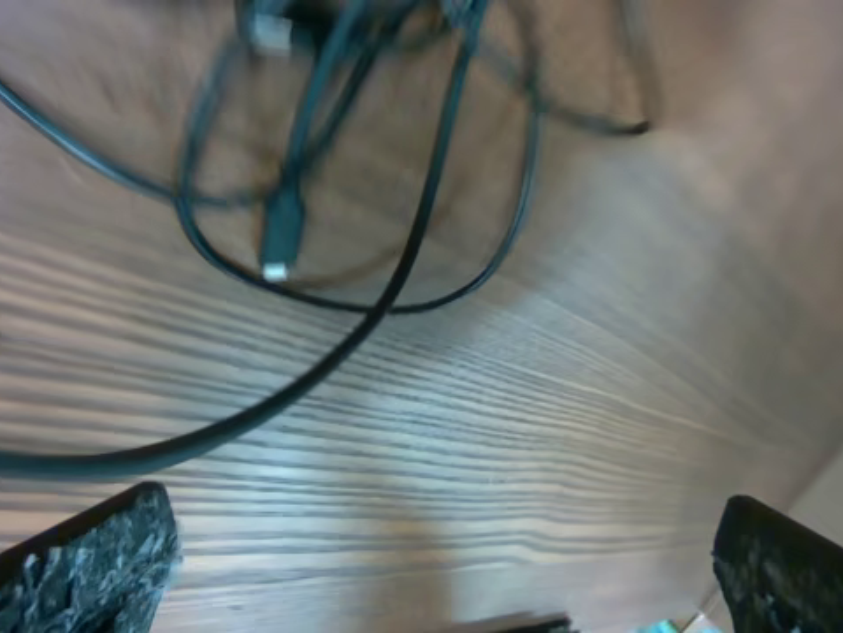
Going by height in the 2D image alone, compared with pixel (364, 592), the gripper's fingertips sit higher.
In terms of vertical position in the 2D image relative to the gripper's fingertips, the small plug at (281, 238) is further up.
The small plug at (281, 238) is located 12 centimetres from the end effector's fingertips.
